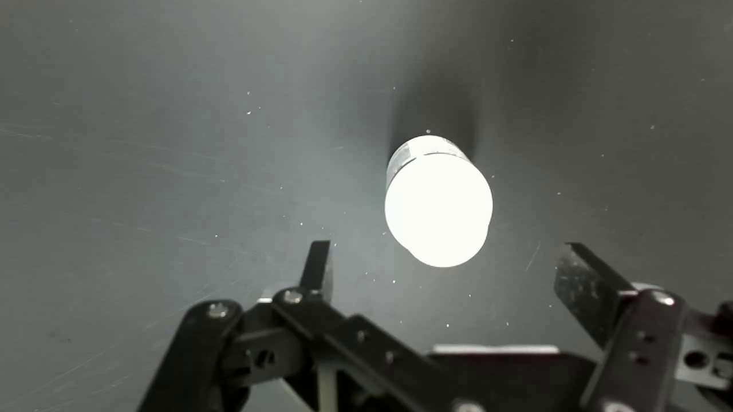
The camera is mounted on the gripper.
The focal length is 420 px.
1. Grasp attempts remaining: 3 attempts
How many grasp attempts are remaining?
3 attempts
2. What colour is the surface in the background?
The surface is dark grey.
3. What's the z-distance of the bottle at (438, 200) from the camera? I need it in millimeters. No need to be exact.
roughly 209 mm
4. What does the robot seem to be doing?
Reaching to grasp an object
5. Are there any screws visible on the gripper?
Yes, there are screws on the gripper's dark arms.
